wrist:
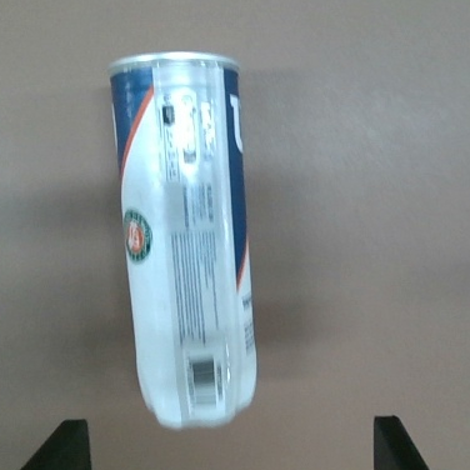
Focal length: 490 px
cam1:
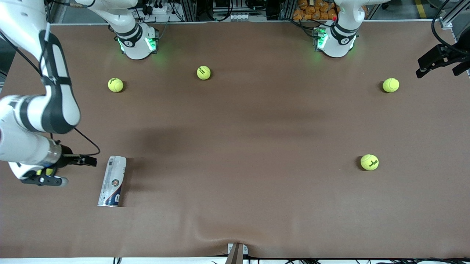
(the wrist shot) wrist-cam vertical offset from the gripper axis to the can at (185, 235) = Up: 2.3 inches
